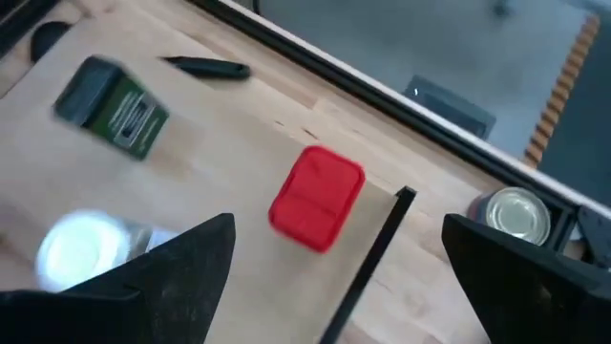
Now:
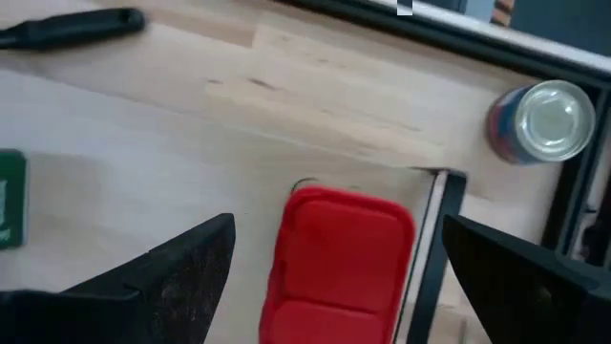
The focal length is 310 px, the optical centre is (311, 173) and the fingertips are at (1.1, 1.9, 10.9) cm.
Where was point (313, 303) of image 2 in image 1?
[302, 198]
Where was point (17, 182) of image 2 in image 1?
[160, 123]
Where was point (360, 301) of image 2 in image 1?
[327, 204]
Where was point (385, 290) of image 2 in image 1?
[341, 202]
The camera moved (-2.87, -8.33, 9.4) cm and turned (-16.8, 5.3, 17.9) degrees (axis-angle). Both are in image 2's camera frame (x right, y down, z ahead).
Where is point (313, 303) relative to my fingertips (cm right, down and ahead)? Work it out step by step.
Same point in image 1: (302, 198)
Lens distortion: small
Without the rotation = (302, 198) rotated by (16.8, -5.3, -17.9) degrees = (267, 114)
Parallax in y = 114 - 303 = -189 px
Pixels from centre = 114 - 173 = -59 px
Depth = (focal length * move down - pixels from centre * move ahead) / parallax = (310 * (-8.33) - (-59) * 9.4) / (-189) = (-2582.3 - (-554.6)) / (-189) = -2027.7 / (-189) = 10.7 cm
Right of the camera = (x - centre x) * depth / focal length = (313 - 311) * 10.7 / 310 = 0.1 cm
Down from the camera = (y - centre y) * depth / focal length = (303 - 173) * 10.7 / 310 = 4.5 cm
From the fingertips = (right, down, depth) - fingertips = (0.1, 4.5, 10.7) - (1.1, 1.9, 10.9) = (-1.0, 2.6, -0.2) cm
Between the fingers? no
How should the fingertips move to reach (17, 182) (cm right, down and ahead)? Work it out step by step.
Same point in image 1: (160, 123)
Lens distortion: small
Without the rotation = (160, 123) rotated by (16.8, -5.3, -17.9) degrees = (85, 81)
Parallax in y = 81 - 182 = -101 px
Pixels from centre = 81 - 173 = -92 px
Depth = (focal length * move down - pixels from centre * move ahead) / parallax = (310 * (-8.33) - (-92) * 9.4) / (-101) = (-2582.3 - (-864.8)) / (-101) = -1717.5 / (-101) = 17.0 cm
Right of the camera: about -16.3 cm
Down from the camera: about 0.5 cm
From the fingertips = (right, down, depth) - fingertips = (-16.3, 0.5, 17.0) - (1.1, 1.9, 10.9) = (-17.4, -1.4, 6.1) cm
Between the fingers? no
